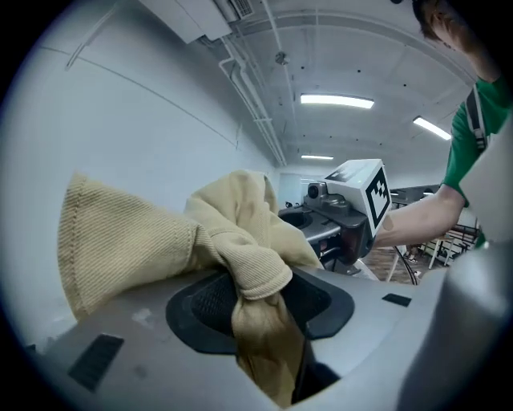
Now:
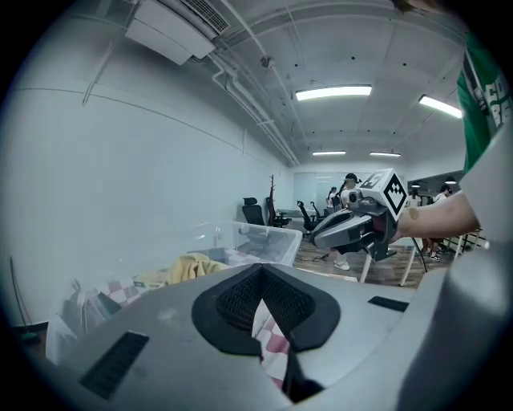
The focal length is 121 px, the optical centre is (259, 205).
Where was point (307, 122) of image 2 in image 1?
[300, 125]
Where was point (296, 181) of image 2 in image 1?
[281, 182]
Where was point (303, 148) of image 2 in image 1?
[292, 149]
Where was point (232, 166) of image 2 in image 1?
[224, 162]
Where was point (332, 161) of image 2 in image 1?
[318, 165]
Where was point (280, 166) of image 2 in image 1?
[269, 166]
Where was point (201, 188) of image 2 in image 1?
[192, 184]
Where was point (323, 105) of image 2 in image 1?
[319, 111]
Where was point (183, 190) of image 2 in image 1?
[173, 185]
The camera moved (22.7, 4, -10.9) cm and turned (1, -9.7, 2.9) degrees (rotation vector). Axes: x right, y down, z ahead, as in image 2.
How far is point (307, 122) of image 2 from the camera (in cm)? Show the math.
In image 1: (300, 125)
Lens distortion: too large to triangulate
Estimated depth: about 339.7 cm
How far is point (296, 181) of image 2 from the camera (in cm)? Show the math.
In image 1: (281, 182)
Lens distortion: small
Without the rotation = (281, 182) rotated by (-1, 9.7, -2.9) degrees = (302, 182)
Shift in x = 302 - 296 = 6 px, too small to triangulate
Estimated depth: about 547.5 cm
